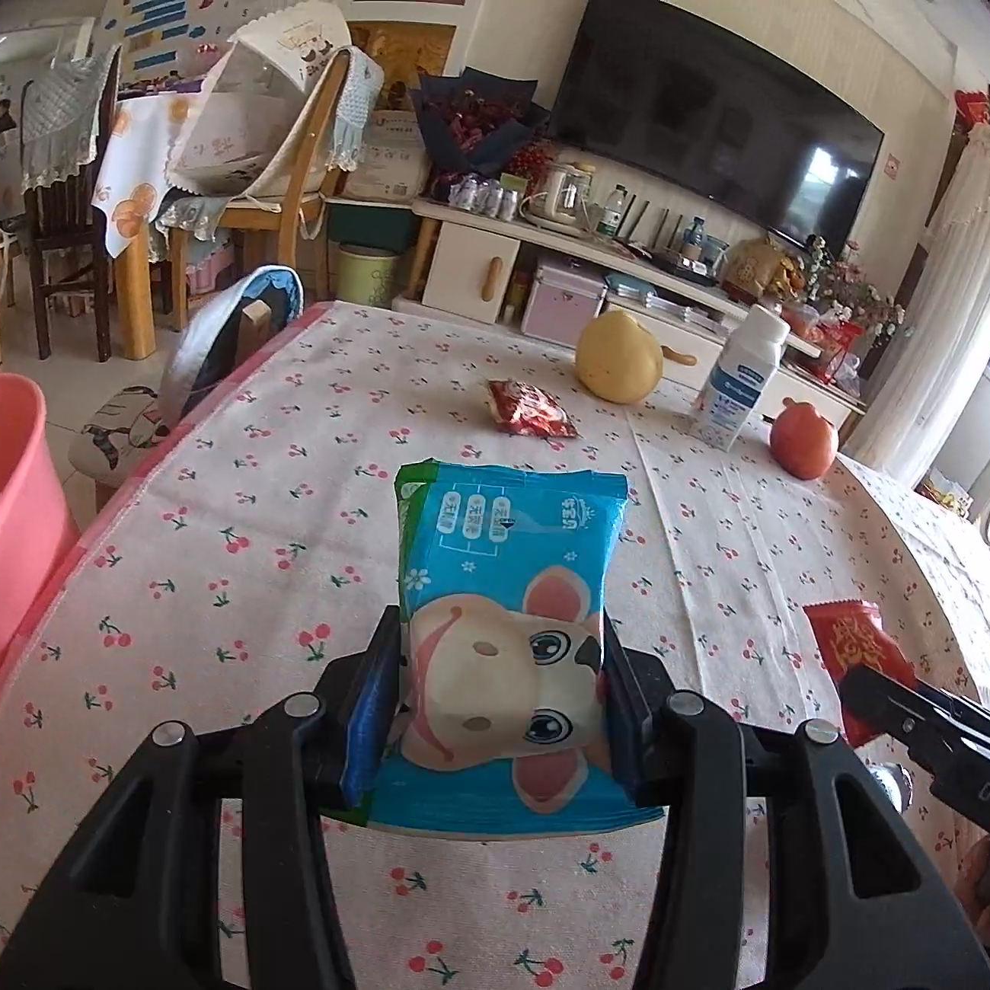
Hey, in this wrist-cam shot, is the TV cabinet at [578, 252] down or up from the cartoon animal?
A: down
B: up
B
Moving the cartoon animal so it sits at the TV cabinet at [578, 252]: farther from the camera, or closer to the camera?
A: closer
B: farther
B
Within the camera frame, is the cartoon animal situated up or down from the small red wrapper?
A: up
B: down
B
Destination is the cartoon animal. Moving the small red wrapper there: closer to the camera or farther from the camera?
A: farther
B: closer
B
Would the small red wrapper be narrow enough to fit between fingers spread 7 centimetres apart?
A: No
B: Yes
B
